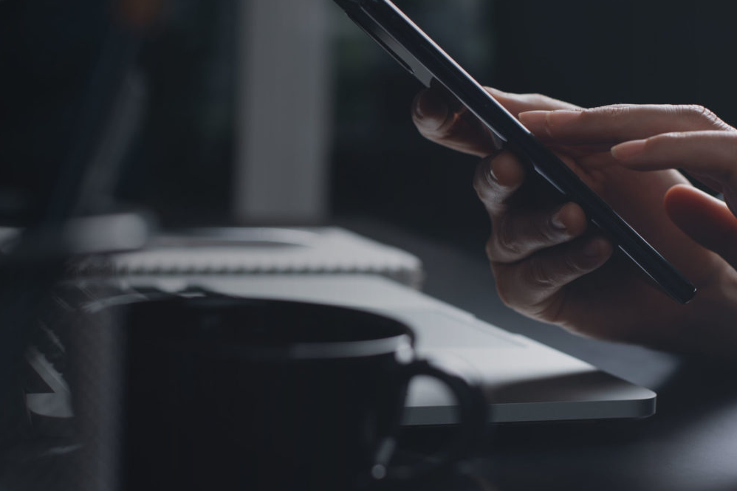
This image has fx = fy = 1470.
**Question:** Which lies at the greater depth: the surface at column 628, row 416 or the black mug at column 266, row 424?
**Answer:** the surface at column 628, row 416

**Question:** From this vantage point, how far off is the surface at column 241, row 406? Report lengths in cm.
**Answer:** about 41.1 centimeters

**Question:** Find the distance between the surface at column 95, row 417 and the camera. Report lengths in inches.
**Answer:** about 14.4 inches

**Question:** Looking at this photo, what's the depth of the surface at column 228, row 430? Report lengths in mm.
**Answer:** about 411 millimeters

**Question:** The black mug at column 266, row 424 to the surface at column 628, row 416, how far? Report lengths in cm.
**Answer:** about 23.7 centimeters

